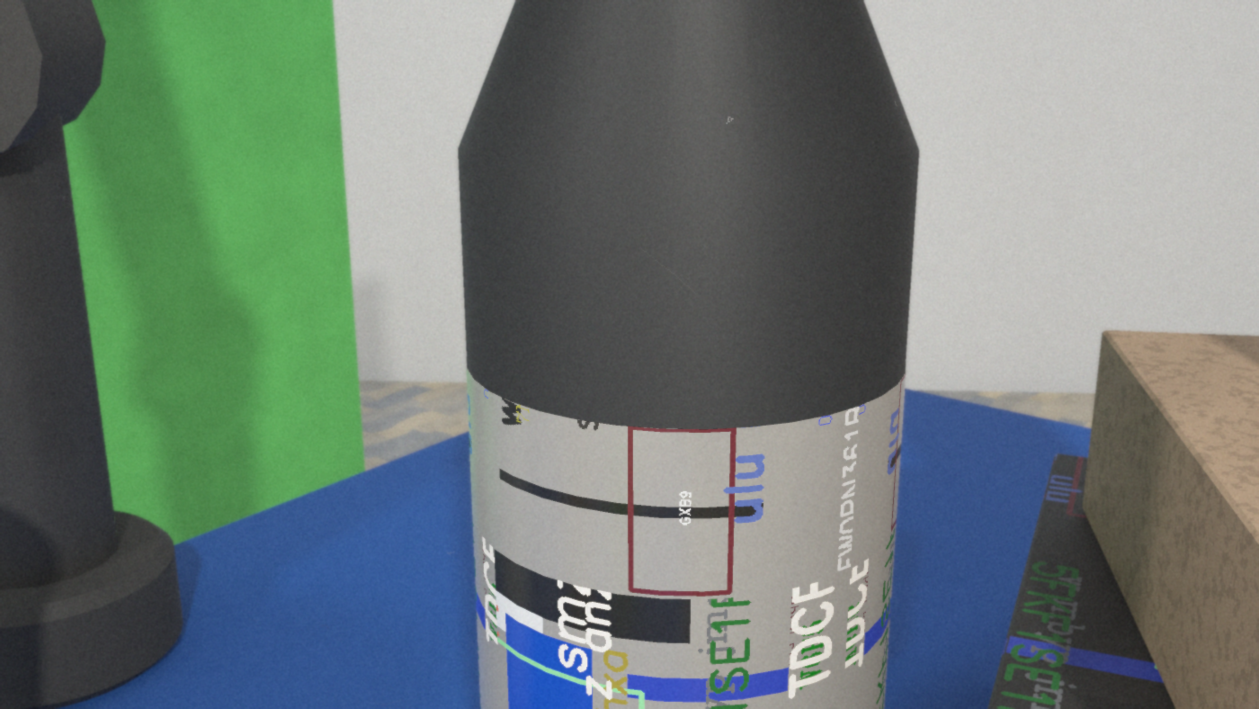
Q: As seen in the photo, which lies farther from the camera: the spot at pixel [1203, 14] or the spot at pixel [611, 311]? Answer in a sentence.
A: Of the spot at pixel [1203, 14] and the spot at pixel [611, 311], the one sitting further away is the spot at pixel [1203, 14].
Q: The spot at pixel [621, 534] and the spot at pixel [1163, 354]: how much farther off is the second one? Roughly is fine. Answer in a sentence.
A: Relative to the camera, the spot at pixel [1163, 354] is deeper than the spot at pixel [621, 534] by 11 cm.
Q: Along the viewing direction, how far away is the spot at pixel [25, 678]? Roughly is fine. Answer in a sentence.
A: The photo places the spot at pixel [25, 678] at a depth of 37 cm.
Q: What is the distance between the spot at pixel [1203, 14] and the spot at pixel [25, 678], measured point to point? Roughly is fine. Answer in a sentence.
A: The segment joining the spot at pixel [1203, 14] and the spot at pixel [25, 678] has a length of 270 cm.
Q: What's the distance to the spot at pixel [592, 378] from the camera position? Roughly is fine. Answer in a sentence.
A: The range from the camera to the spot at pixel [592, 378] is 19 cm.
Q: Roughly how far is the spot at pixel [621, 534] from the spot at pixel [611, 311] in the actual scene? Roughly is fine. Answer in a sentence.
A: The spot at pixel [621, 534] and the spot at pixel [611, 311] are 3 cm apart.
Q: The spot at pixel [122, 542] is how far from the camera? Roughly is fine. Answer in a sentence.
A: From the lens, the spot at pixel [122, 542] is about 41 cm away.
